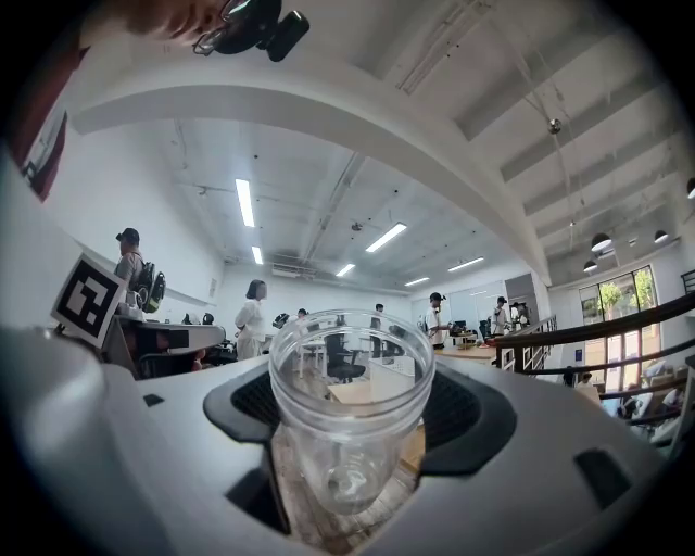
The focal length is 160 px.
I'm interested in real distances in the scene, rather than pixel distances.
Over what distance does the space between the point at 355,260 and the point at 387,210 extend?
3.01 meters

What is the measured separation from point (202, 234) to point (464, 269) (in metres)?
8.76

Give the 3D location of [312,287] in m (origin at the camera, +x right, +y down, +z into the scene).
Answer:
(-1.579, 0.447, 6.338)

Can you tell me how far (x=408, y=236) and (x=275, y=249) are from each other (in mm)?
4207

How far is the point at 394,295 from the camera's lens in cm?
768.7

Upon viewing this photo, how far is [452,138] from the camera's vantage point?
1496 mm

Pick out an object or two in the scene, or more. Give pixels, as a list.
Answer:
- clear cup (350, 408)

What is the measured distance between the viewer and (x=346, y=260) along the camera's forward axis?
6431 mm

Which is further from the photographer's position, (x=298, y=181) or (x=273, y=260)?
(x=273, y=260)

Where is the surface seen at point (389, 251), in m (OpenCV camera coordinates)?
(1.300, -0.866, 5.717)

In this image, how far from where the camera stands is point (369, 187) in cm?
299.2

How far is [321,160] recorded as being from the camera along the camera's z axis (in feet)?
7.34

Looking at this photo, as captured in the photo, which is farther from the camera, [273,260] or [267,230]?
[273,260]

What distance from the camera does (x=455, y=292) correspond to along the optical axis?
19.207ft

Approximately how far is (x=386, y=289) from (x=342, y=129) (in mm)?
6828

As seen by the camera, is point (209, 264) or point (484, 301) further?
point (484, 301)

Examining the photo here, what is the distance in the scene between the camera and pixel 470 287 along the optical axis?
5.32 metres

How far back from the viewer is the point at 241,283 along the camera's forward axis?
5336 mm
